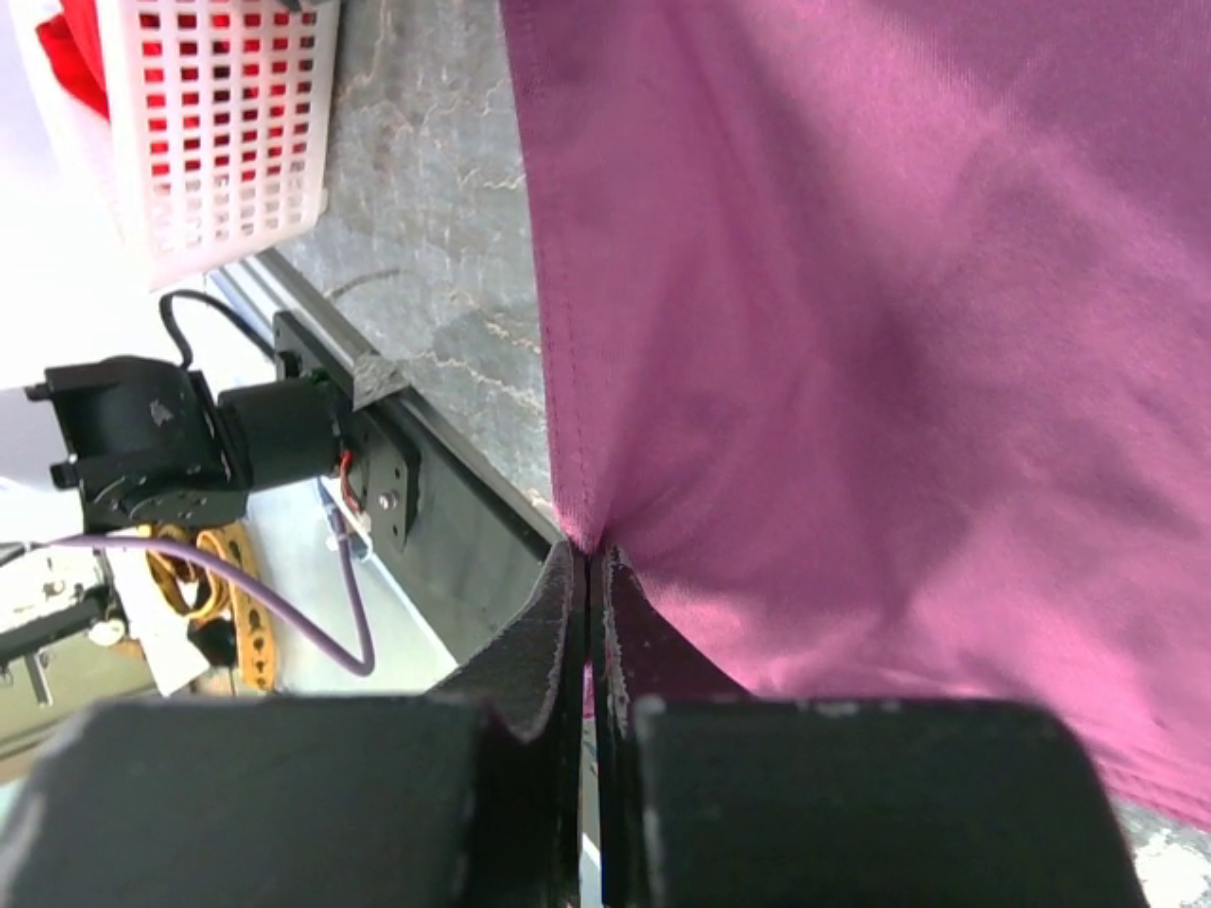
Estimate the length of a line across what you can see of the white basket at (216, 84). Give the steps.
Physical size ≈ 9.8 cm
Opposite edges: (110, 138), (323, 148)
Size in the image = √((323 − 110)² + (148 − 138)²) = 213 px
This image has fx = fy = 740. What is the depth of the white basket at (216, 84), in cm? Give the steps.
Depth = focal length × physical size ÷ size in the image = 740 × 9.8 ÷ 213 = 34.0 cm
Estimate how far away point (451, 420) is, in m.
0.36
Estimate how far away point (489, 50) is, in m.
0.27
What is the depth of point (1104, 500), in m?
0.14
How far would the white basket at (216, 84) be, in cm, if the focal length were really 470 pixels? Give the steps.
Depth = focal length × physical size ÷ size in the image = 470 × 9.8 ÷ 213 = 21.6 cm
